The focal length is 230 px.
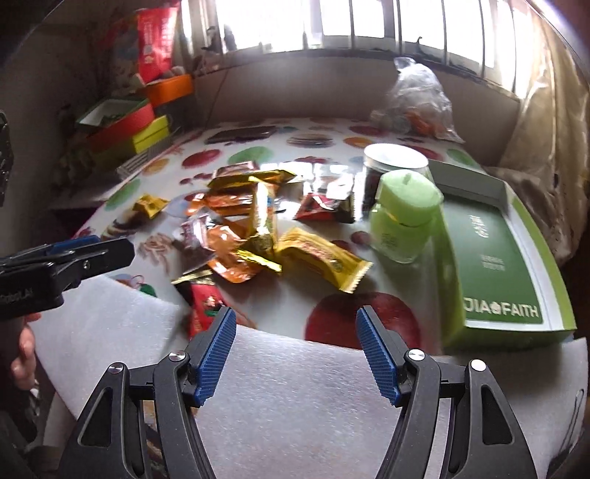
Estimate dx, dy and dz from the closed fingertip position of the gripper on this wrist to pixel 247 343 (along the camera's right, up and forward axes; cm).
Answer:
(-3.2, -2.5, 1.0)

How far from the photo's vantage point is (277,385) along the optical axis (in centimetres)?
11.9

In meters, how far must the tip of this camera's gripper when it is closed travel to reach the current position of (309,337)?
0.029

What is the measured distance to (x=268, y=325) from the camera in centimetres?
15.5

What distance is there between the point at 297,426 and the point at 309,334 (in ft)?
0.210

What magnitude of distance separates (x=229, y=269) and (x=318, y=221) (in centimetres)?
9.9

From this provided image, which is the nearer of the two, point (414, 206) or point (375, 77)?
point (414, 206)

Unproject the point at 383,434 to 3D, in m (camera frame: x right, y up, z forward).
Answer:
(0.050, -0.103, 0.089)

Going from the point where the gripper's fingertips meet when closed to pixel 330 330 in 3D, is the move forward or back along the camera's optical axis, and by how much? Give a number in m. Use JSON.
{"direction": "forward", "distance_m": 0.019}

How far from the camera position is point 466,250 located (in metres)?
0.179

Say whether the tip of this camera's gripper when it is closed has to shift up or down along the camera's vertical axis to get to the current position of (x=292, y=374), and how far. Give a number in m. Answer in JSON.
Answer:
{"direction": "down", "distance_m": 0.038}

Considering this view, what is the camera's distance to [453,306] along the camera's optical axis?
0.397 ft

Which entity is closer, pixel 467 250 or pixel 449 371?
pixel 449 371

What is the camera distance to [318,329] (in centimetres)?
14.9

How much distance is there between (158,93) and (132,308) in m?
0.640

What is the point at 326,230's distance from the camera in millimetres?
217

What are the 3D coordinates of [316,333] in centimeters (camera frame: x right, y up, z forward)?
(1.5, -5.6, 14.8)

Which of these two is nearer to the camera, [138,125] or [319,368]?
[319,368]

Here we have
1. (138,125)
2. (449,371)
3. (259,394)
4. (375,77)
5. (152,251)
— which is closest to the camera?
(449,371)

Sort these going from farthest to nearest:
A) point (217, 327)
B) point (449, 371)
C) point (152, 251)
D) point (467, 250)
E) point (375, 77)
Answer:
point (375, 77)
point (152, 251)
point (467, 250)
point (217, 327)
point (449, 371)

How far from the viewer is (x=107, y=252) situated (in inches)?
4.00

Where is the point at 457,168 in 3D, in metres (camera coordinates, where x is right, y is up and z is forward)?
(0.224, 0.113, 0.237)

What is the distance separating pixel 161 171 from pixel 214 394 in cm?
44.0

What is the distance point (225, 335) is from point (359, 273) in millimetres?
107

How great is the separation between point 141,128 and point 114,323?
20.24 inches

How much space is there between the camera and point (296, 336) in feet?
0.484

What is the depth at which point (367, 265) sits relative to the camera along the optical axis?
0.172 m
